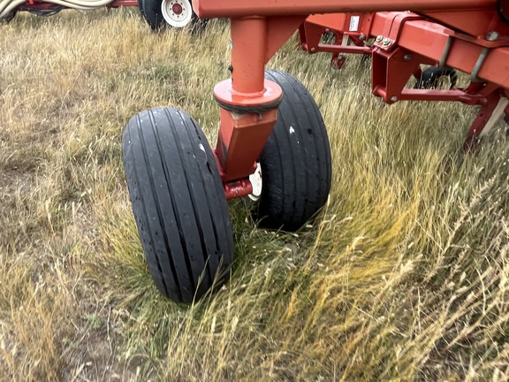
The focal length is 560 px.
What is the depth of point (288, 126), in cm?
232.7
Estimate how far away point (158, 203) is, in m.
1.912
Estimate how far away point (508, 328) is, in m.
2.031
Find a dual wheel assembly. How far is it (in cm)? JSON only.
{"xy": [200, 189], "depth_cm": 193.5}
